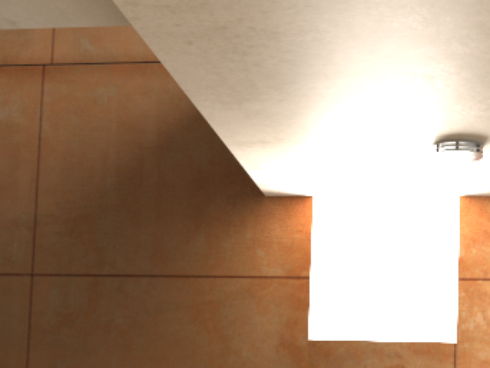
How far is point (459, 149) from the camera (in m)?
4.35
